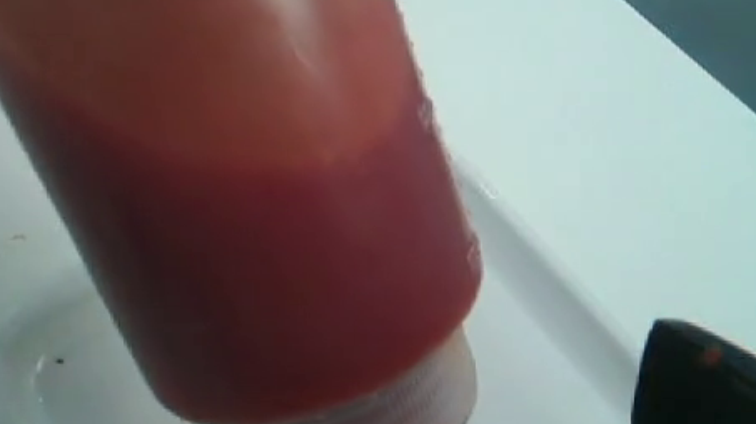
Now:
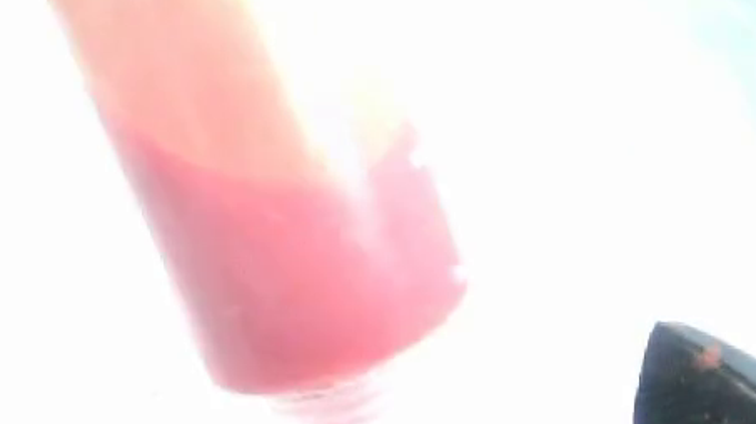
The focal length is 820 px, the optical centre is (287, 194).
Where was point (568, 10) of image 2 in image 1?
out of view
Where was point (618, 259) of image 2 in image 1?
[546, 176]
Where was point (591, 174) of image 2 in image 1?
[515, 83]
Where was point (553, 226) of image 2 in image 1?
[480, 142]
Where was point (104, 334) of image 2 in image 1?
out of view
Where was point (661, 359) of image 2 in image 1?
on the gripper
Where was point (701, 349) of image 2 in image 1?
on the gripper
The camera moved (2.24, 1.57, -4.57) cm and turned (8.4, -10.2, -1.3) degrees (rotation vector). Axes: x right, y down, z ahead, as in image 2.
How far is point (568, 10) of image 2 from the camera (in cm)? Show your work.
Same point in image 1: out of view, so can't triangulate
Depth ≈ 48.2 cm
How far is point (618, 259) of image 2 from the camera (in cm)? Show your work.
Same point in image 1: (546, 176)
Lens distortion: small
Without the rotation = (546, 176) rotated by (-8.4, 10.2, 1.3) degrees = (720, 309)
Shift in x = 720 − 618 = 102 px
Pixels from centre = 720 − 287 = 433 px
Depth = (focal length × move right − pixels from centre × move ahead) / shift = (820 × 2.24 − 433 × (-4.57)) / 102 = (1836.8 − (-1978.81)) / 102 = 3815.61 / 102 = 37.4 cm
